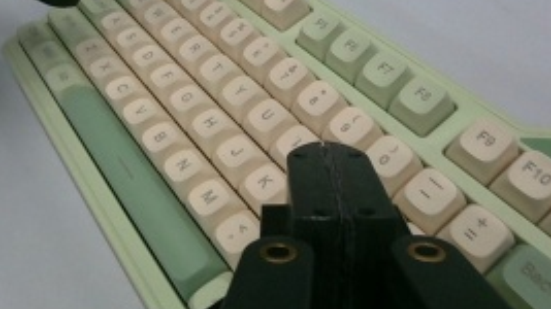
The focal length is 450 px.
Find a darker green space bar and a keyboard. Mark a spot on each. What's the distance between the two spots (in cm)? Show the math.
Darker green space bar: pixel (188, 258), depth ≈ 15.0 cm
Keyboard: pixel (203, 69), depth ≈ 19.8 cm
Offset across the image ≈ 7.2 cm
Depth offset = 19.8 - 15.0 = 4.8 cm
Distance = √(offset across the image² + depth offset²) = √(7.2² + 4.8²) = 8.7 cm
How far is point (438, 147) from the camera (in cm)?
15.9
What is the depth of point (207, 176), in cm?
16.8
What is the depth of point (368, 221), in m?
0.07
